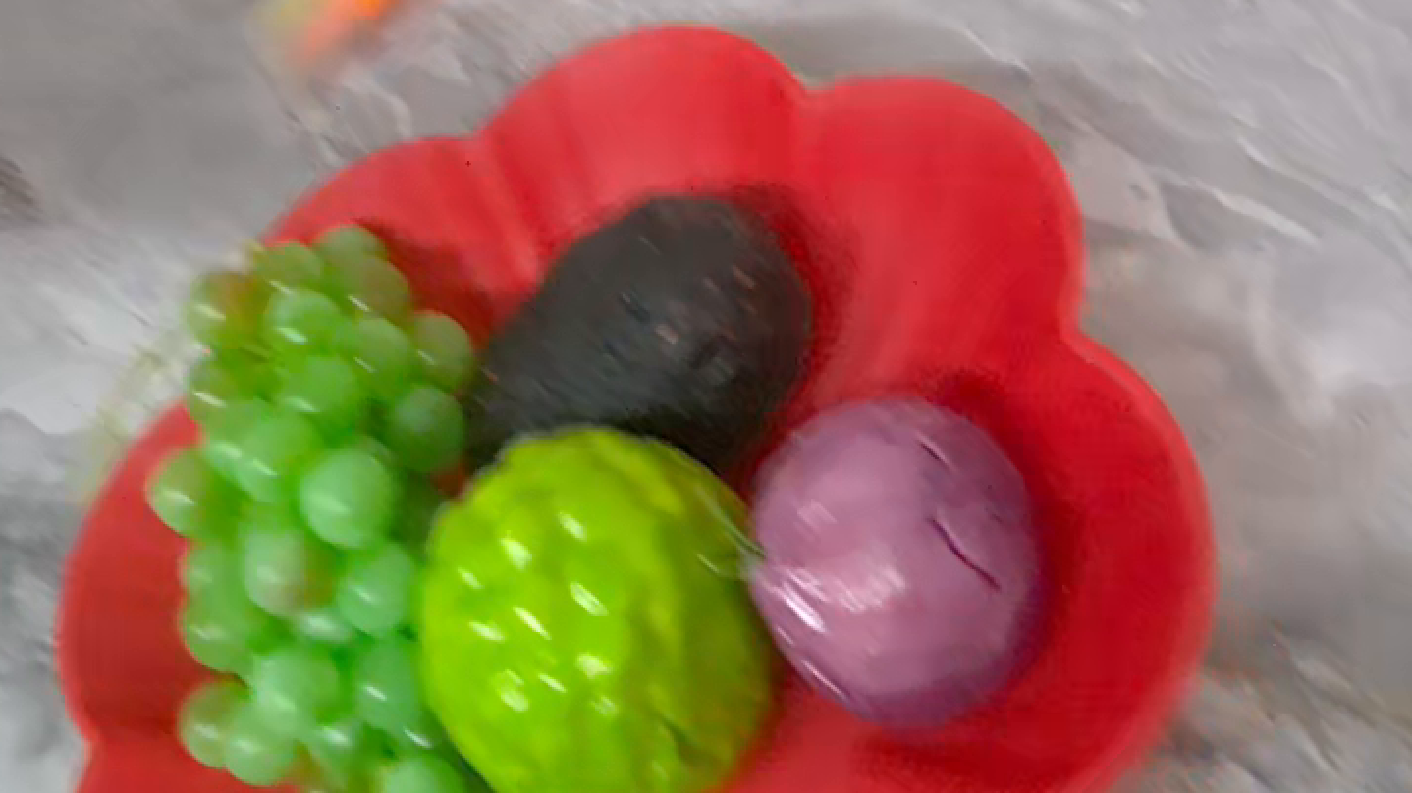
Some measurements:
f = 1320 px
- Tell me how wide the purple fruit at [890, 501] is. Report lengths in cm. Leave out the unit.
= 5.4
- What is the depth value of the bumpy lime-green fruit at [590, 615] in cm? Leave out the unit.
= 25.0
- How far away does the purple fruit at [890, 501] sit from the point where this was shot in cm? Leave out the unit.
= 24.5
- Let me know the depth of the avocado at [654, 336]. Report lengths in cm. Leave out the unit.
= 28.6
